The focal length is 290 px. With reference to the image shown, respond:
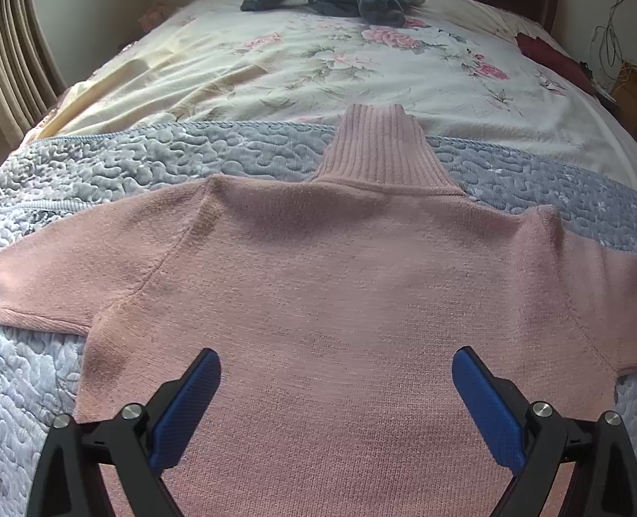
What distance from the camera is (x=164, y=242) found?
0.801 ft

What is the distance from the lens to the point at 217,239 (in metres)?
0.25

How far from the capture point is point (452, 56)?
0.49 meters

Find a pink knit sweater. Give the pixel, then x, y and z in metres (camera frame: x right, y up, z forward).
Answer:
[336,285], at (0.014, -0.021, 0.225)

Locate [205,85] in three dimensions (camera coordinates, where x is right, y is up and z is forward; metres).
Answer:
(-0.187, 0.280, 0.383)

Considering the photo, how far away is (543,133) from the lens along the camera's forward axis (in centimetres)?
34.3

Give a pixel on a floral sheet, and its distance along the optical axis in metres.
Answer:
[313,72], 0.435 metres

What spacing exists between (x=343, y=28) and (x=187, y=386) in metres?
0.79

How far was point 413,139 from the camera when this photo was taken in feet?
1.02

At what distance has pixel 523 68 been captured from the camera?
51.5cm

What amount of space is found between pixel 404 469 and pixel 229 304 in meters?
0.17

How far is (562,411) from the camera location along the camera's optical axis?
14.2 cm

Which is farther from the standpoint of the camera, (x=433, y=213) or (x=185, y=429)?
(x=433, y=213)

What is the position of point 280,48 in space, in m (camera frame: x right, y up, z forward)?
(-0.083, 0.427, 0.475)

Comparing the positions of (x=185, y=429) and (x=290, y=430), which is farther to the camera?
(x=290, y=430)

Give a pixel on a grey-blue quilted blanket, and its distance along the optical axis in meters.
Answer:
(123, 166), 0.294 meters

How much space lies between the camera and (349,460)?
15.1 cm

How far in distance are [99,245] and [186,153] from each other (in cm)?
15.3

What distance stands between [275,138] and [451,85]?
34.9 cm

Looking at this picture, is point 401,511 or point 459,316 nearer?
point 401,511
